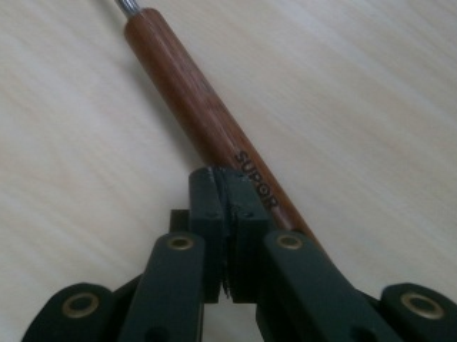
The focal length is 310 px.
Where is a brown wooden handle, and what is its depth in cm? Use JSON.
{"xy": [192, 100], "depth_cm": 10.1}
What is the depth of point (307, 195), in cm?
13.2
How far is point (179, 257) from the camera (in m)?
0.066
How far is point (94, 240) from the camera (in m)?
0.117
